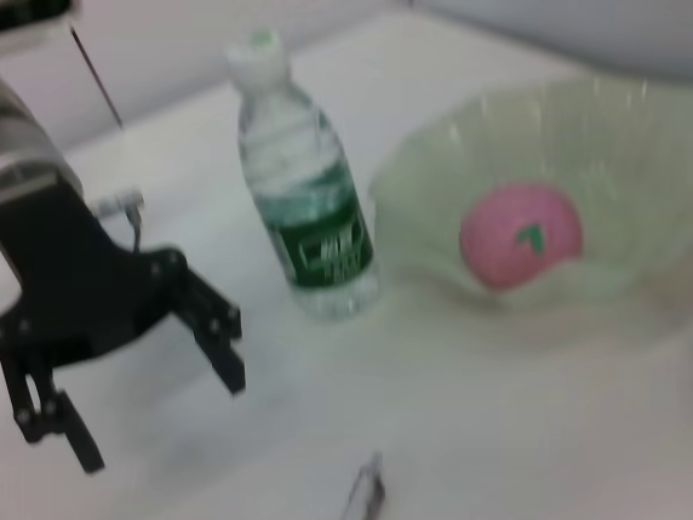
Of the bottle and the white cap near column 258, row 61, which object has the smaller physical size?
Answer:
white cap
From the camera's view, does the bottle sit to the right or to the left of the pale green fruit plate near column 608, row 140?
Answer:
left
Someone wants to drag the white cap near column 258, row 61 to the pale green fruit plate near column 608, row 140. Do they drag it right or left in the picture?
Answer:
right
On the screen, to get to the white cap near column 258, row 61, which vertical direction does the bottle need to take?
Answer:
up
To get to the white cap near column 258, row 61, does the pale green fruit plate near column 608, row 140 need to travel up or down in the frame?
Answer:
up
